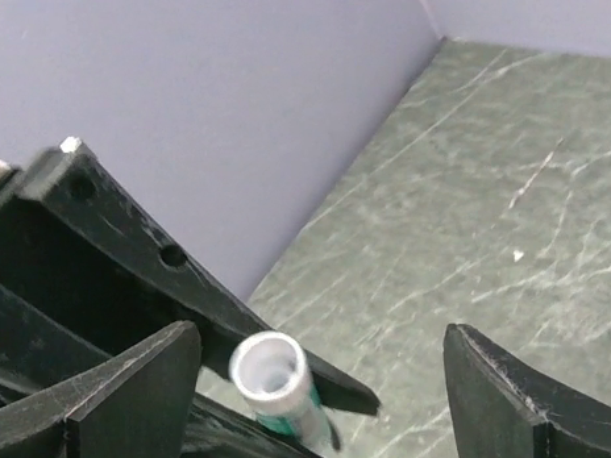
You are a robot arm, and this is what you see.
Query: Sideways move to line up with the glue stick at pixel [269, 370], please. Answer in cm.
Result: 1.4 cm to the left.
